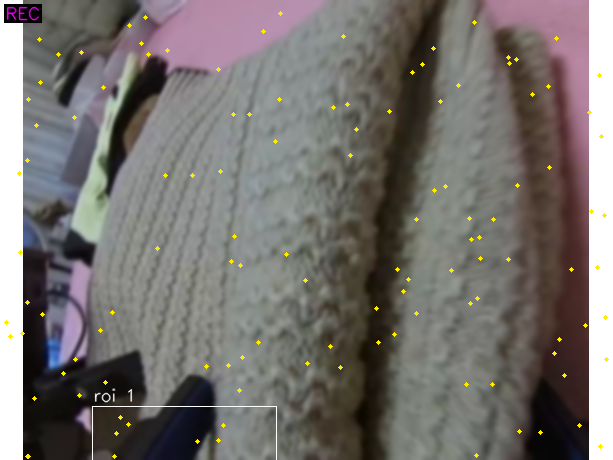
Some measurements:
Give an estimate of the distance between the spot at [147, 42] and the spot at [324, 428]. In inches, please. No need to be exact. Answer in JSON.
{"answer_in": 62}
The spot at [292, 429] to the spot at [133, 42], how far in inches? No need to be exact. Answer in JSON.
{"answer_in": 62}
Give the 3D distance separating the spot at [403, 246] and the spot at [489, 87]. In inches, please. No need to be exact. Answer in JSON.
{"answer_in": 2}
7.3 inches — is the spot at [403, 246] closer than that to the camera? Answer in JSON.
{"answer": true}
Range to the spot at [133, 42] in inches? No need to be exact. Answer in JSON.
{"answer_in": 49}
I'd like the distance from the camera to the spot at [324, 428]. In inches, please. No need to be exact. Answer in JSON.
{"answer_in": 3}
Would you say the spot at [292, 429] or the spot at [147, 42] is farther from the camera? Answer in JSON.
{"answer": "spot at [147, 42]"}
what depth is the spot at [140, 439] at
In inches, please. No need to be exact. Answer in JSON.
{"answer_in": 3}
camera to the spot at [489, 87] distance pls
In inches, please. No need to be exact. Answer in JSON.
{"answer_in": 3}
